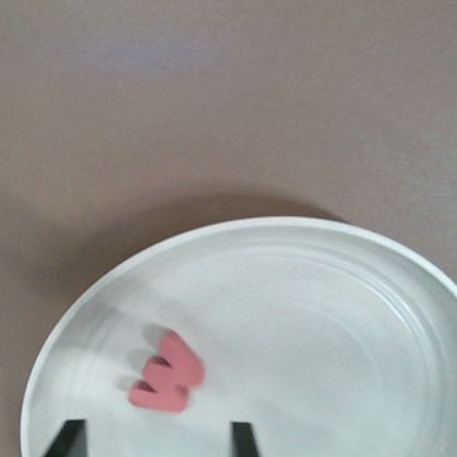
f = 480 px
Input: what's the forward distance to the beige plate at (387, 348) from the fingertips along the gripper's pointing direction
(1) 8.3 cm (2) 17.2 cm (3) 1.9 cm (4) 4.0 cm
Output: 4
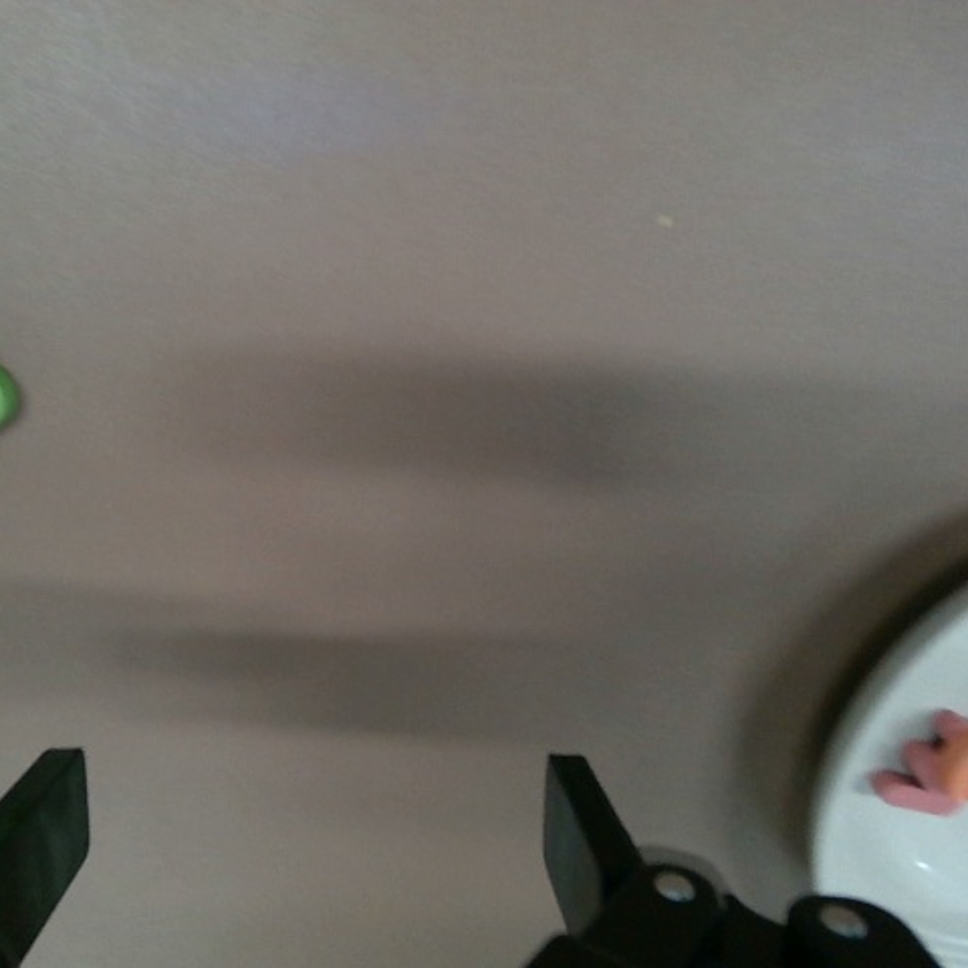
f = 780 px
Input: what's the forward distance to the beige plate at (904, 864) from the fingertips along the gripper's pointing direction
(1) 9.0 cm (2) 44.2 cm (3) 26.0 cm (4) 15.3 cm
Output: 1
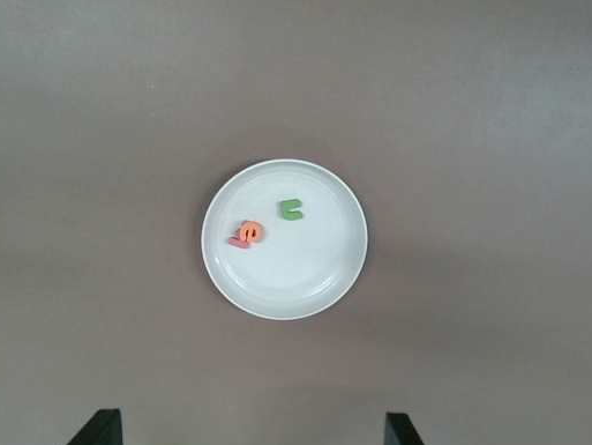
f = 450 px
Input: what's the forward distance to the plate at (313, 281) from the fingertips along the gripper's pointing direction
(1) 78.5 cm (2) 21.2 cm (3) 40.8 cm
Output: 3
